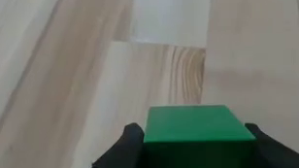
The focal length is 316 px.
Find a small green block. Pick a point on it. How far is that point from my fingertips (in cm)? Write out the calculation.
Where the fingertips would meet: at (191, 142), depth ≈ 11.0 cm
Small green block: at (199, 141), depth ≈ 8.6 cm
Forward = object depth − fingertip depth = 8.6 − 11.0 = -2.4 cm
Right of the fingertips ≈ 0.0 cm
Down from the fingertips ≈ -0.4 cm
Straight-line distance = √(forward² + right² + down²) = √((-2.4)² + 0.0² + (-0.4)²) = 2.4 cm
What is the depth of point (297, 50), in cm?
14.1
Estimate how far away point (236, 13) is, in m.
0.156
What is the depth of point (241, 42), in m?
0.145
